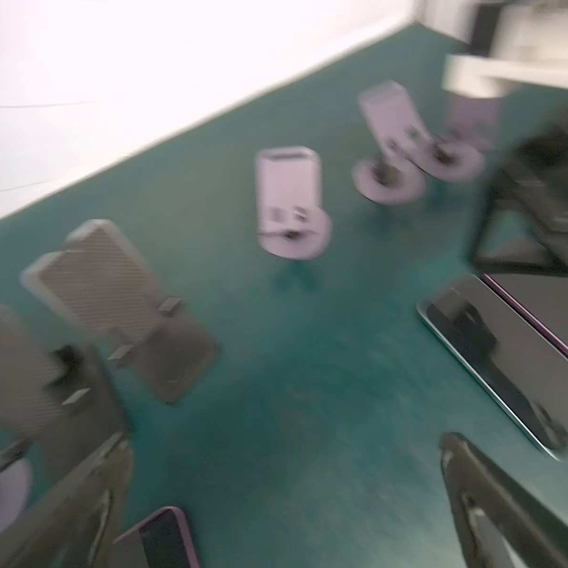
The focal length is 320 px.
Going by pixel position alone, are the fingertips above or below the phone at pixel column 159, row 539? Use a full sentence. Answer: The fingertips appear above the phone at pixel column 159, row 539 in the image.
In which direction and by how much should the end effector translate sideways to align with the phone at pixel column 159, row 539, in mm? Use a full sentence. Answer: The lateral offset of the phone at pixel column 159, row 539 from the gripper fingertips is 92 mm left.
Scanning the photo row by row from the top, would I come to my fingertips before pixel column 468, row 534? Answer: Yes.
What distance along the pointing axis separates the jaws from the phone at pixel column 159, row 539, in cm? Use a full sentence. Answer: The fingertips would draw even with the phone at pixel column 159, row 539 after a forward move of 7 cm.
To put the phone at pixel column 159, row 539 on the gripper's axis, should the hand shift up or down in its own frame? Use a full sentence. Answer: To aim directly at the phone at pixel column 159, row 539, the end effector must shift, in its own frame, down.
